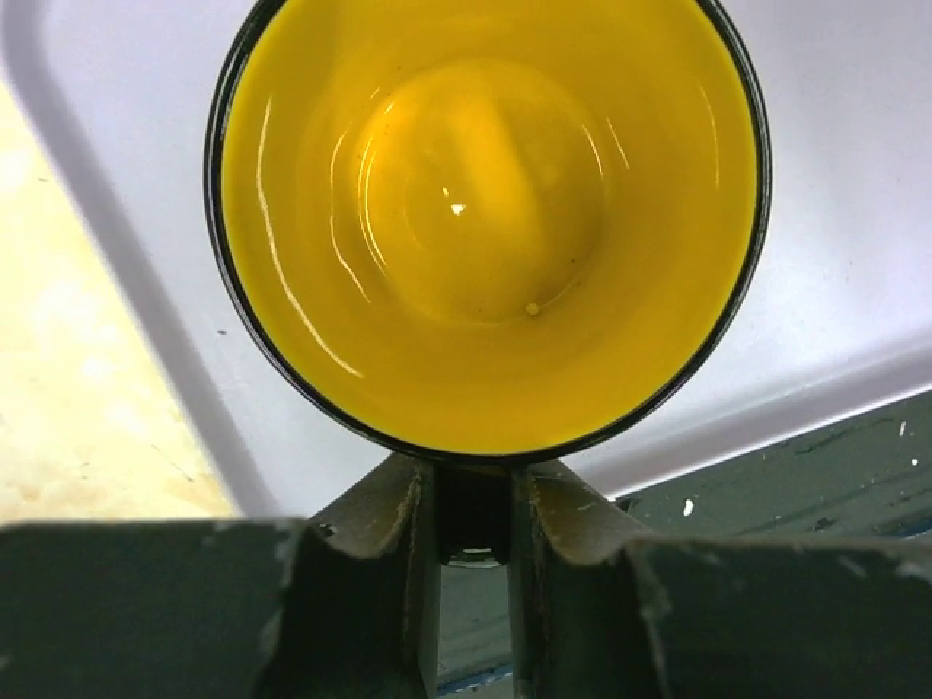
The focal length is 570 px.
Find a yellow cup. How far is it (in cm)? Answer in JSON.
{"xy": [487, 210], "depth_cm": 13.4}
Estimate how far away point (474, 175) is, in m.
0.133
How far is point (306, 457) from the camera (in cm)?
20.2
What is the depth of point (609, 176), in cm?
12.9
